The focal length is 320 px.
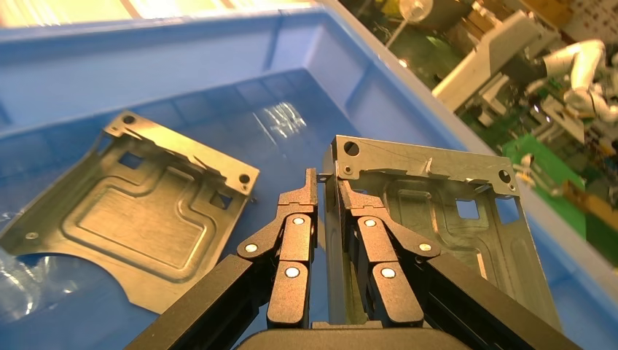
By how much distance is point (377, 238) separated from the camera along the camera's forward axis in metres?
0.101

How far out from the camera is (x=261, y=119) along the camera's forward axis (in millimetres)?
313

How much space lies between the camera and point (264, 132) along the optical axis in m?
0.306

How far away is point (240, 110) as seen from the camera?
1.015 ft

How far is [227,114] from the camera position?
0.988 feet

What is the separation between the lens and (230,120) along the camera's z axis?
300 millimetres
